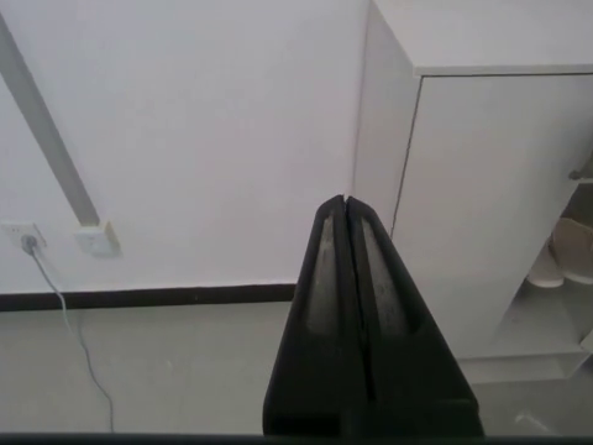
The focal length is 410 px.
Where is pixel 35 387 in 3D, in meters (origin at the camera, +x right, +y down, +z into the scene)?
(-0.697, 0.442, 1.103)

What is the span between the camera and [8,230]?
1.05 metres

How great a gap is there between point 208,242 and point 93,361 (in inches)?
18.72

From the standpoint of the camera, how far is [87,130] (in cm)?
85.5

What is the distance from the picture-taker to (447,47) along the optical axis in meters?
0.47

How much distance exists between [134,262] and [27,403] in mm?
443

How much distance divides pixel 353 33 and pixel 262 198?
1.399 ft

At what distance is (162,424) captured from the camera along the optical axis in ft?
3.35

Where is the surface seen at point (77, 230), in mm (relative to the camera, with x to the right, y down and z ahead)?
(-537, 20, 1017)

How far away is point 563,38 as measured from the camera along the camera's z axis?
1.619 feet

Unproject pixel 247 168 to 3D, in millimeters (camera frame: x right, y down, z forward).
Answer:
(-110, -122, 931)

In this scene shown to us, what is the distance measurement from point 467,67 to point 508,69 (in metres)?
0.05

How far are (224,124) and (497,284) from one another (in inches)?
24.73

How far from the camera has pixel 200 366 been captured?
44.54 inches

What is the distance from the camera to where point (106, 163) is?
911 millimetres

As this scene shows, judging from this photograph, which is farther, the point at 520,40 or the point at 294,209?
the point at 294,209

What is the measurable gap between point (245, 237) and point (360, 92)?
489 millimetres

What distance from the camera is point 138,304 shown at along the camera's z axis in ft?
4.12

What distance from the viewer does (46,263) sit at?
113.7 cm

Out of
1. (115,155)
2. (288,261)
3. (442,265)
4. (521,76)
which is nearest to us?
(521,76)

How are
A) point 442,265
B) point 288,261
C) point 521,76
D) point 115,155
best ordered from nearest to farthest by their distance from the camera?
1. point 521,76
2. point 442,265
3. point 115,155
4. point 288,261

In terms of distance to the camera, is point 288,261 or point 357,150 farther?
point 288,261

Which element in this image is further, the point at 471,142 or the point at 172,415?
the point at 172,415
